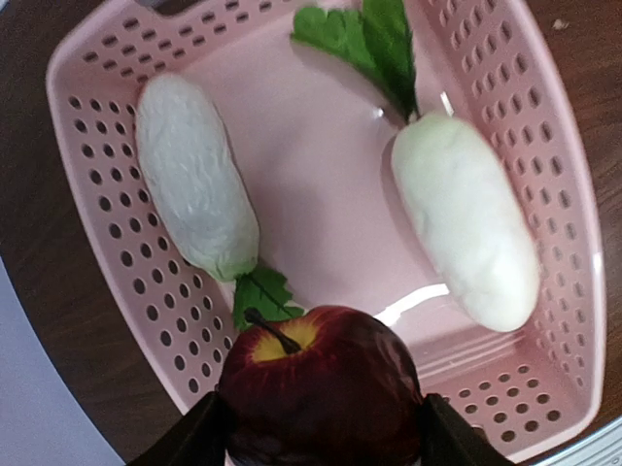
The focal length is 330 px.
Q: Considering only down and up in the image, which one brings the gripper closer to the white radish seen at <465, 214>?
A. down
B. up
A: B. up
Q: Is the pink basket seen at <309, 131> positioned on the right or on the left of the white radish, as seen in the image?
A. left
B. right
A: A. left
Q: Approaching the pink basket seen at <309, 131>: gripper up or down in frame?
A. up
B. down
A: A. up
